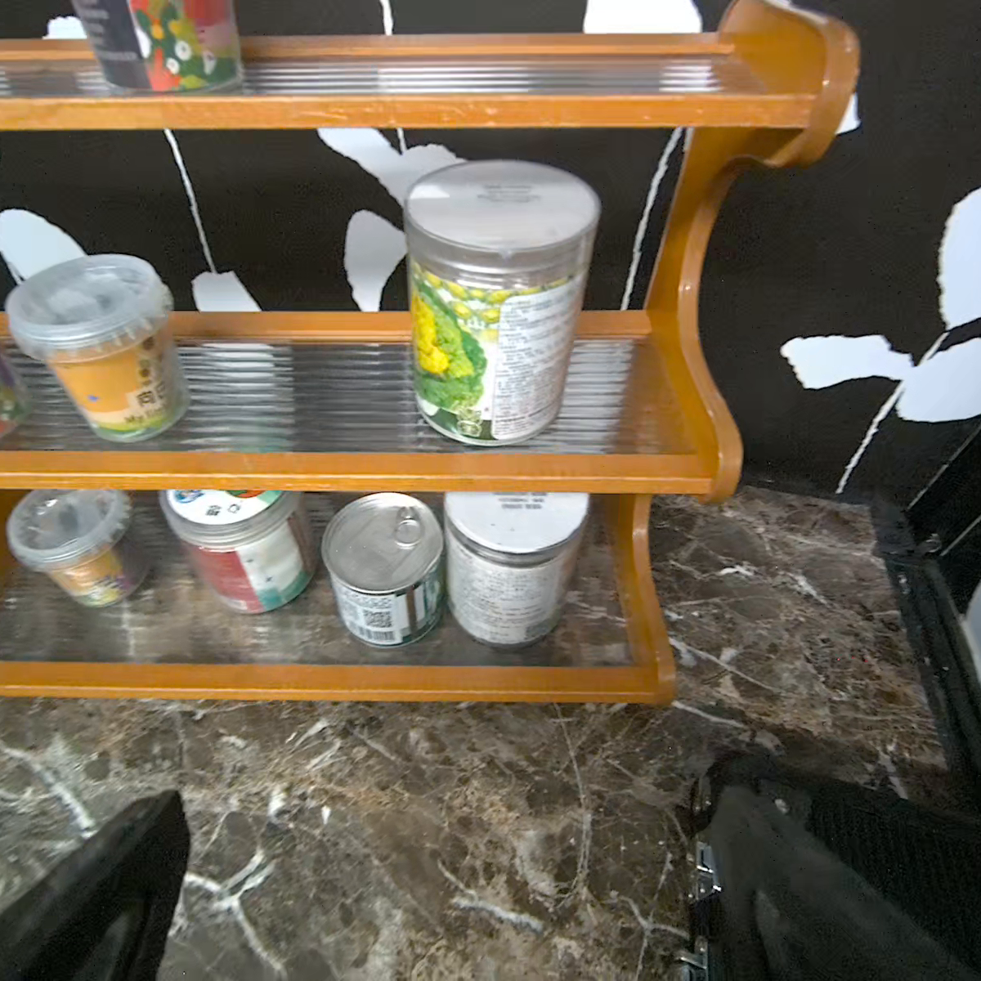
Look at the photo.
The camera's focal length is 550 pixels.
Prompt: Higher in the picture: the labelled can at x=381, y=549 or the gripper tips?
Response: The labelled can at x=381, y=549 is higher in the picture.

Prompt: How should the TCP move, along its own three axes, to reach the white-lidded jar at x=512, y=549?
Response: Measured from the fingertips in gripper coordinates, the white-lidded jar at x=512, y=549 lies 35 mm to the right, 64 mm down and 190 mm forward.

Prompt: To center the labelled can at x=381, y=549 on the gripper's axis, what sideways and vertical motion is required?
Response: The sideways and vertical offset from the gripper's axis to the labelled can at x=381, y=549 is 40 mm to the left and 88 mm down.

